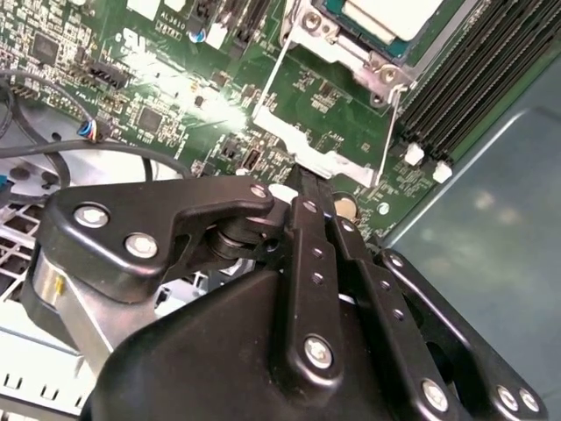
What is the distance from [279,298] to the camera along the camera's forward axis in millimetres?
79

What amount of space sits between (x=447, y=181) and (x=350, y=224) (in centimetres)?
10.2

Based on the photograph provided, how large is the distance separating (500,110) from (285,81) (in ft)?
0.382

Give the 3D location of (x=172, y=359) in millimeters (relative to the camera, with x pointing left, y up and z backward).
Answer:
(17, -24, -56)

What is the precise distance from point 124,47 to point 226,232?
123mm

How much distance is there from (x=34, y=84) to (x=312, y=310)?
195mm

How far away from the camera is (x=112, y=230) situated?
7.0 centimetres

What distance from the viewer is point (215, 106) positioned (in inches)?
7.36

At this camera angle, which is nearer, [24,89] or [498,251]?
[498,251]

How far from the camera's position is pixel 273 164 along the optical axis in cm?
20.5

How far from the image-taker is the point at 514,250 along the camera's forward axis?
0.148m

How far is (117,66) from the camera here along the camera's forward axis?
0.176m

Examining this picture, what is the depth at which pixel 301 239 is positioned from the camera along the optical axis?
0.317 ft

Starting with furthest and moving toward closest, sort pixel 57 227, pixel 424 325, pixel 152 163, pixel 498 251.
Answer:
pixel 152 163 → pixel 498 251 → pixel 424 325 → pixel 57 227

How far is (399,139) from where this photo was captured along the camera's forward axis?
17.8cm

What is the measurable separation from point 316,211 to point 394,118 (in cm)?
9.3

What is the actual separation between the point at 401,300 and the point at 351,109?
0.123m

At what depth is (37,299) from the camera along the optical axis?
7.5cm

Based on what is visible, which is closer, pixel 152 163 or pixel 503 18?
pixel 503 18

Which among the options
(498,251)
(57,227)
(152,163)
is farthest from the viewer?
(152,163)

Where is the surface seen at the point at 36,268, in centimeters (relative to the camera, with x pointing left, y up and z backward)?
(5.2, -1.3, -7.4)

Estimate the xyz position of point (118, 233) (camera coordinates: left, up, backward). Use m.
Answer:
(0.032, -0.005, -0.070)

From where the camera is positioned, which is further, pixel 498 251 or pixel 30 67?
pixel 30 67
